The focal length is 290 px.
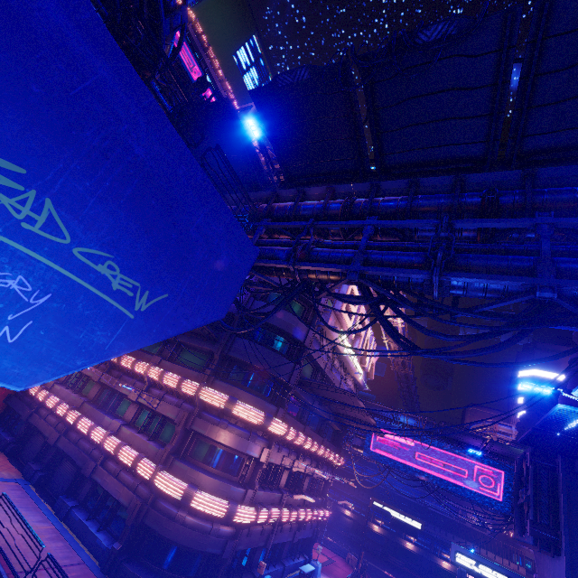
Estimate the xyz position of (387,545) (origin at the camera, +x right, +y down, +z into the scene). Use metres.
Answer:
(15.79, 40.89, 46.16)

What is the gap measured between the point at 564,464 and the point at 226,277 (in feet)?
56.9

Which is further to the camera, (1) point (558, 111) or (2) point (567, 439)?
(2) point (567, 439)

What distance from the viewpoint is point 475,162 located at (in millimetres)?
10109

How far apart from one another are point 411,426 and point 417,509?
25.2m

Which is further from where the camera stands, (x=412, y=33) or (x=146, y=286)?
(x=412, y=33)

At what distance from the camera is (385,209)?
37.1 ft

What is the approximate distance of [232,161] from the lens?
48.1 ft

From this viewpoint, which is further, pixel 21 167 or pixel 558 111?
pixel 558 111

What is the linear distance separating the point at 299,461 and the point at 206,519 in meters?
8.43

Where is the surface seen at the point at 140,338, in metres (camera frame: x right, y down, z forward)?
(-3.45, 1.14, 6.71)

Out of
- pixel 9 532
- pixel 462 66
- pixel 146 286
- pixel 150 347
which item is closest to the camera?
pixel 146 286

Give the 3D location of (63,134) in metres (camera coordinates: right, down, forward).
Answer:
(-3.96, -2.72, 5.07)

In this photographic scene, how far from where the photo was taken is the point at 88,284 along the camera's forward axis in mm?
5672

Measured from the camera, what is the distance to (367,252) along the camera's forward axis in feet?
34.3

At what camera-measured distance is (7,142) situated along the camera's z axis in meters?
4.48

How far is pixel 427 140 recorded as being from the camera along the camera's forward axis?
405 inches

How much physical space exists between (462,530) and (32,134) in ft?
207

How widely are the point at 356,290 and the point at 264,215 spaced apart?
42.8 ft

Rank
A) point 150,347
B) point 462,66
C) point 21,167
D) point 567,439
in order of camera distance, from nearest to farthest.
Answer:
1. point 21,167
2. point 462,66
3. point 567,439
4. point 150,347

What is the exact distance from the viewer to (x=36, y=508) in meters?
16.7

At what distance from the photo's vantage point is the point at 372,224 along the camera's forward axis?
423 inches

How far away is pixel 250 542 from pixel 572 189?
916 inches
